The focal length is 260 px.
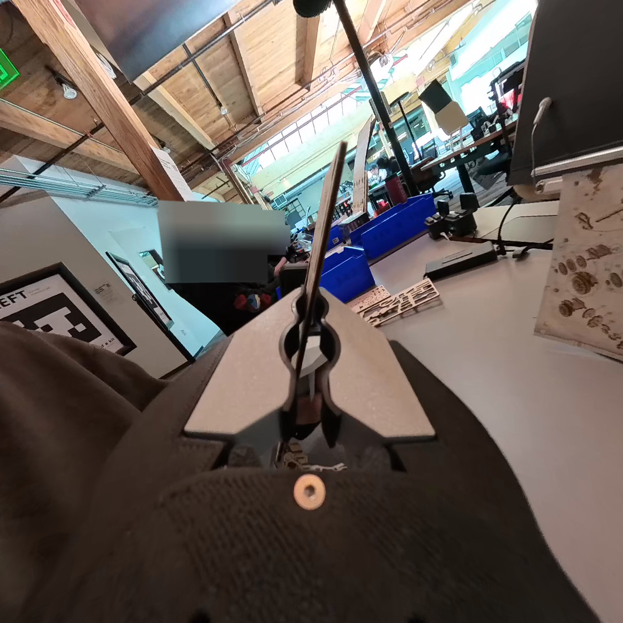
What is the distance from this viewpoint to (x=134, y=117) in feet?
5.881

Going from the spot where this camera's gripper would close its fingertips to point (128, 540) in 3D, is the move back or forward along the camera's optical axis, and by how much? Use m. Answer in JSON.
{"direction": "back", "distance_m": 0.109}

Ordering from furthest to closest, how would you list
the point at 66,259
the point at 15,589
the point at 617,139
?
1. the point at 66,259
2. the point at 617,139
3. the point at 15,589

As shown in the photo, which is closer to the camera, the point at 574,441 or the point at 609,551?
the point at 609,551

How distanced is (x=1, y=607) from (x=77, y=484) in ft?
0.283

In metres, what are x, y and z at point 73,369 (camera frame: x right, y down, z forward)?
(-0.306, 0.074, 0.335)

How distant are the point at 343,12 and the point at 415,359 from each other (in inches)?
78.83

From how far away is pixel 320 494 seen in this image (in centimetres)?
5.1

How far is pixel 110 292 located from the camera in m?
3.812

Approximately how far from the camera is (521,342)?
31.1 centimetres

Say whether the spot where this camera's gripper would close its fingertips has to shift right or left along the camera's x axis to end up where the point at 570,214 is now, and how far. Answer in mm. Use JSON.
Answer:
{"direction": "right", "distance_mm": 245}

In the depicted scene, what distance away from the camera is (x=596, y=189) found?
226 millimetres

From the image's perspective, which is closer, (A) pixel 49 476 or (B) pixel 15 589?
(B) pixel 15 589

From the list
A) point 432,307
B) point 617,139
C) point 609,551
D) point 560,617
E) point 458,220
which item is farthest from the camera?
point 458,220

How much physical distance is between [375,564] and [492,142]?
2730 mm

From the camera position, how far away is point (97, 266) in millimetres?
3706

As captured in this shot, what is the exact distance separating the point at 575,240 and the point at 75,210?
16.887 ft

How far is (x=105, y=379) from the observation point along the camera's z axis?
0.378m

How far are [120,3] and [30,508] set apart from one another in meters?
2.803

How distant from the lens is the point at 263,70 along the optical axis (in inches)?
179.31

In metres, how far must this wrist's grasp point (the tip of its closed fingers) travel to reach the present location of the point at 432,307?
0.393

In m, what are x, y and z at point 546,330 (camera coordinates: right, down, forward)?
(0.254, 0.020, 0.282)

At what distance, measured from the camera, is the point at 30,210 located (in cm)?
342.0

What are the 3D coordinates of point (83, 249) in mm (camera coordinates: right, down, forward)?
(-3160, -866, 3623)

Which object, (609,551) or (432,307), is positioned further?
(432,307)

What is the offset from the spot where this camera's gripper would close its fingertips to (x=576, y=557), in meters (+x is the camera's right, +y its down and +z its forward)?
(0.159, 0.162, 0.005)

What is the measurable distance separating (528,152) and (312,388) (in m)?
0.384
